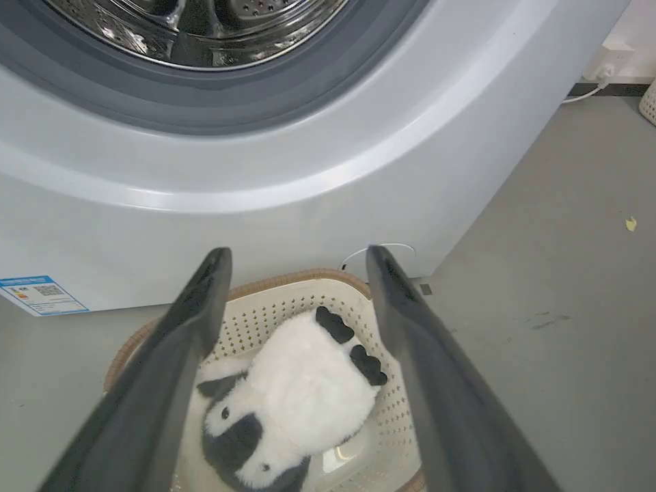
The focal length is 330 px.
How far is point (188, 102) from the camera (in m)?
0.277
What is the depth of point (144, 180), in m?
0.318
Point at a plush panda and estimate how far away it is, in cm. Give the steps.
Position in the image: (293, 397)
Endpoints: (210, 465), (355, 339)
Apparent size = sqrt((355 - 210)^2 + (465 - 339)^2) = 192 px
True size ≈ 20.4 cm
Depth = focal length * true size / apparent size = 330 * 20.4 / 192 = 35.1 cm
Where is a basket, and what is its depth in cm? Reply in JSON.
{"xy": [384, 469], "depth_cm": 34.2}
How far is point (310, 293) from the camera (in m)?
0.417
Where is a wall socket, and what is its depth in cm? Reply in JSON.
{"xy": [615, 53], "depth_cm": 82.1}
